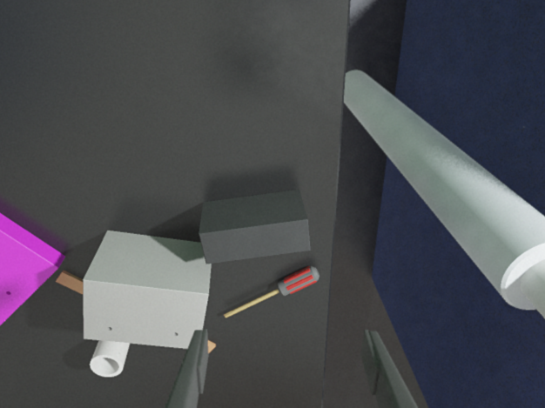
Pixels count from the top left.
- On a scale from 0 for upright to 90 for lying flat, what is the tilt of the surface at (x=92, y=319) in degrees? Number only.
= 90
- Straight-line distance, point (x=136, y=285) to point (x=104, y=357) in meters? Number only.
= 0.134
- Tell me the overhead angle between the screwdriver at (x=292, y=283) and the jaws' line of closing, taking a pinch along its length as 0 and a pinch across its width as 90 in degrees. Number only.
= 31
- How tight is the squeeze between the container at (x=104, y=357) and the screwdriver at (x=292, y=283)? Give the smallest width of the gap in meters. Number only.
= 0.109
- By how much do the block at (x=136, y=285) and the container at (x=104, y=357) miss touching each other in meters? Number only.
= 0.057
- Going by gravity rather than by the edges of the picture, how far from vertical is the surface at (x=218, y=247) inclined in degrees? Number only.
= 90
